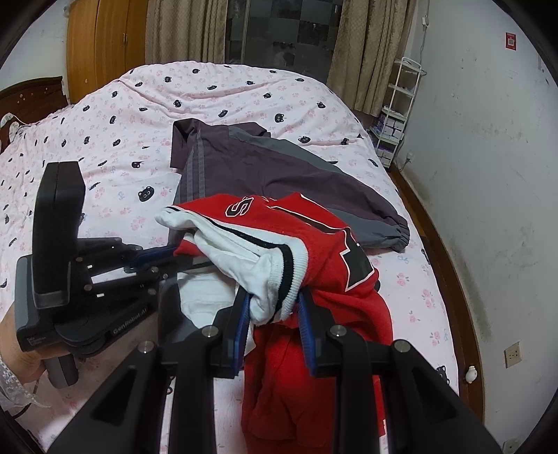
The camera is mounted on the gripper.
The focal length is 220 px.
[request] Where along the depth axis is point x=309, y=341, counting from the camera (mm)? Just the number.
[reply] 75
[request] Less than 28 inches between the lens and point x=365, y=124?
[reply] Nope.
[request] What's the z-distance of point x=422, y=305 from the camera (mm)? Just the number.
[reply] 220
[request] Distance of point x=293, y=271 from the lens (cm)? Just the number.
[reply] 10.3
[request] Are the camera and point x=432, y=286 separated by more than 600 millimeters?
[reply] Nope.
